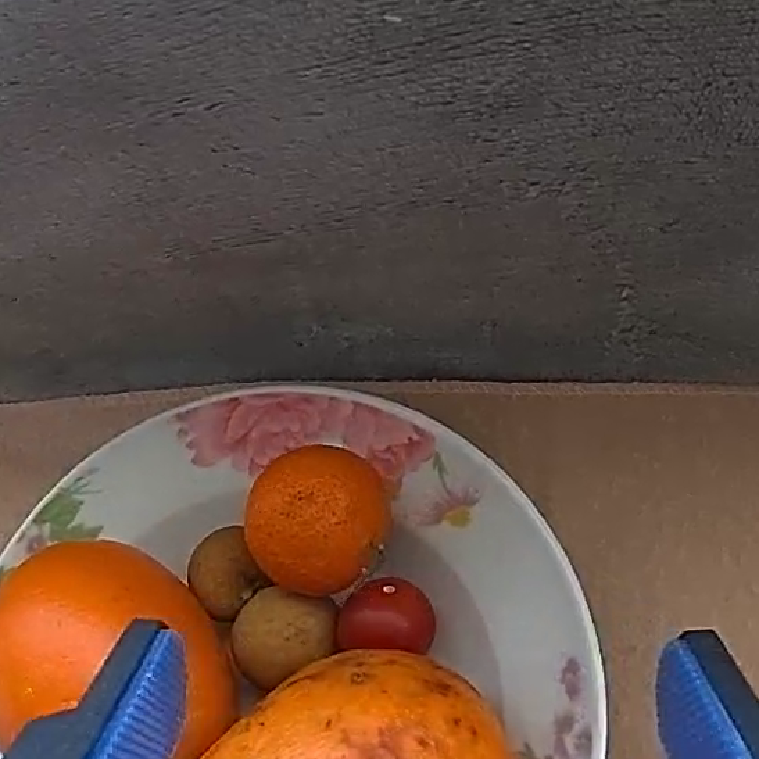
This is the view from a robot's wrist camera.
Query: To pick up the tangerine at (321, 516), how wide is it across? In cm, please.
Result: Around 3.4 centimeters
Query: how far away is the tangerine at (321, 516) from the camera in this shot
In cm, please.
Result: Around 19.8 centimeters
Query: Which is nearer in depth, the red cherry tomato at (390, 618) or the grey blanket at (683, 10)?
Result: The grey blanket
